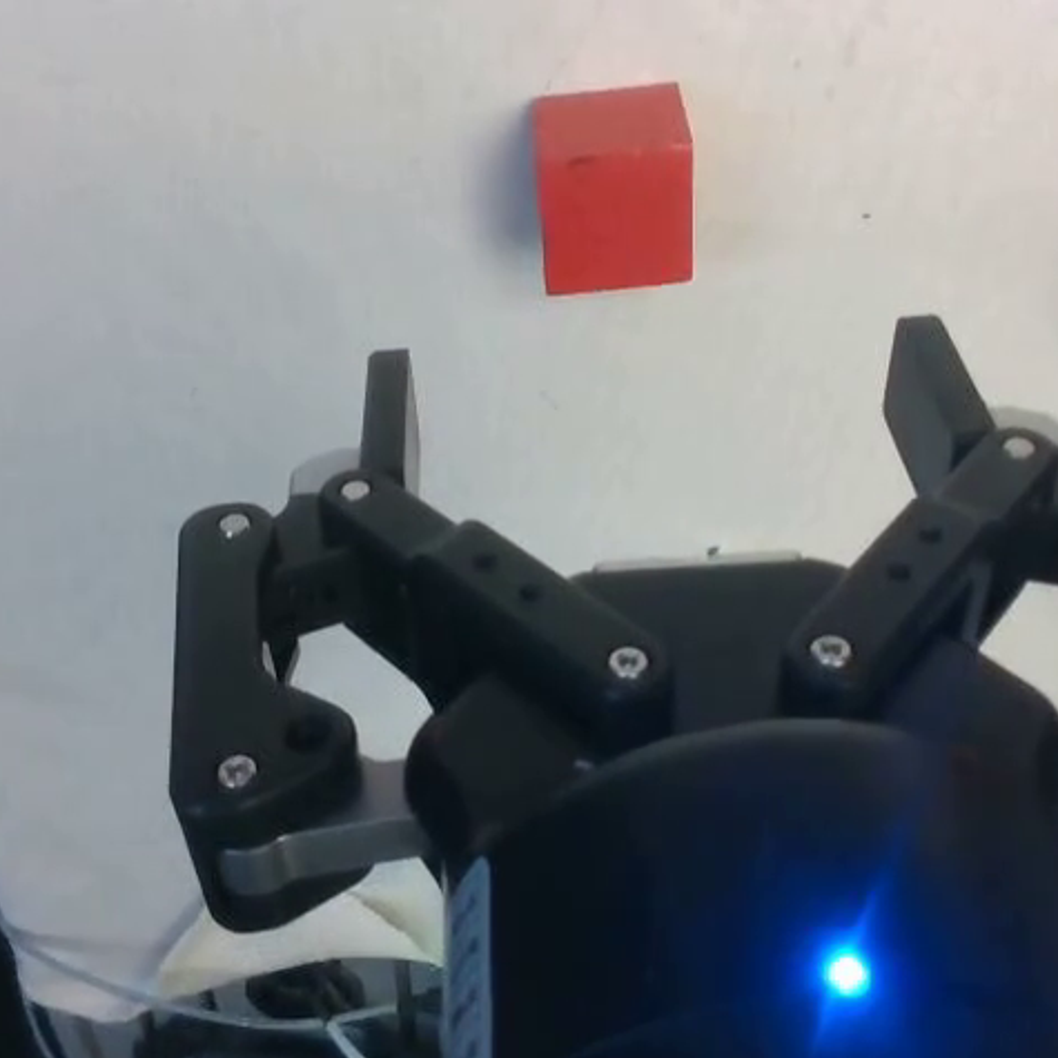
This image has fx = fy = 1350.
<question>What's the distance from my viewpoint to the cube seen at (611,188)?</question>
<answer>I'd estimate 0.430 m.</answer>
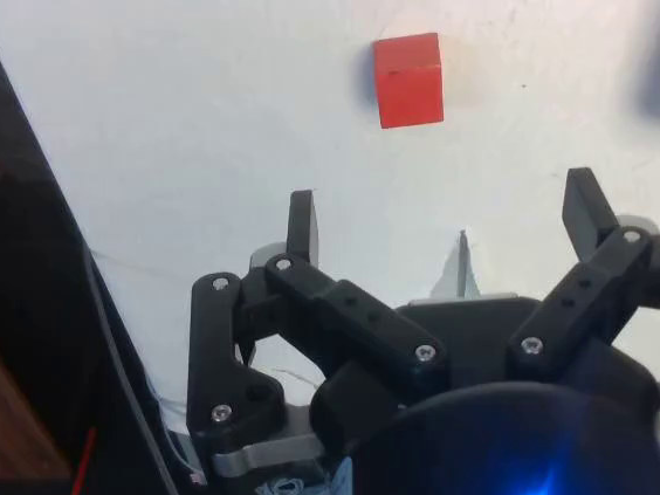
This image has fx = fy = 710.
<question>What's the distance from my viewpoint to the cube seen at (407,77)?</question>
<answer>I'd estimate 0.524 m.</answer>
